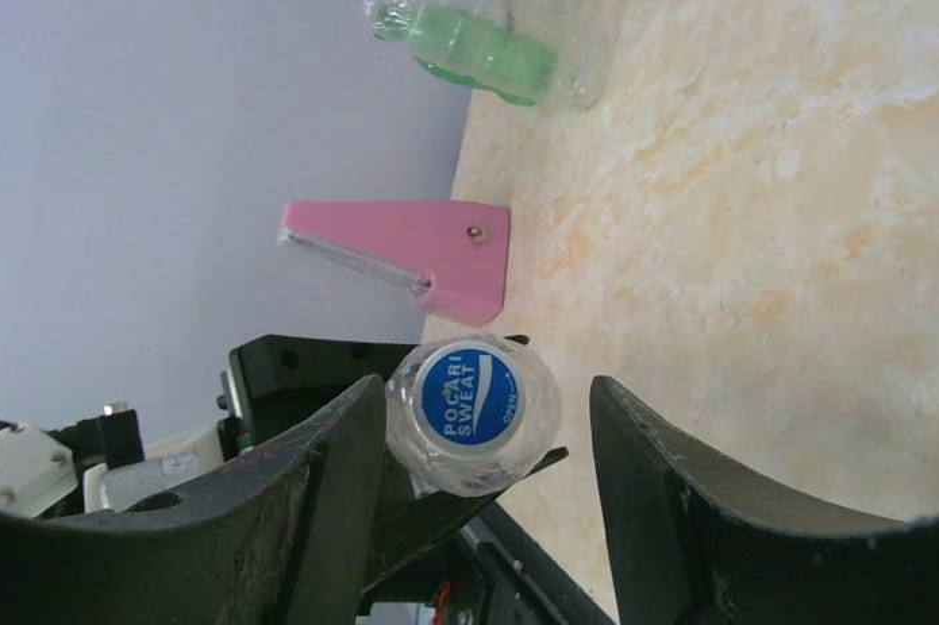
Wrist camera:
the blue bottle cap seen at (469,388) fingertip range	0.5 centimeters
